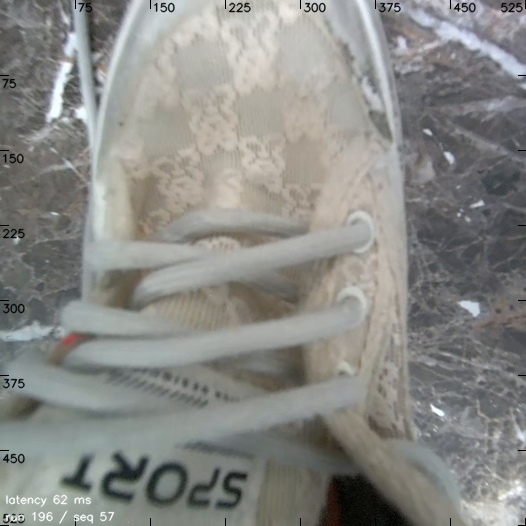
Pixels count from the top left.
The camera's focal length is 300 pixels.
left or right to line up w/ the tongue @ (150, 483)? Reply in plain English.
Left, that's it.
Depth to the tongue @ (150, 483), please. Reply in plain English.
Roughly 46 millimeters from the viewpoint.
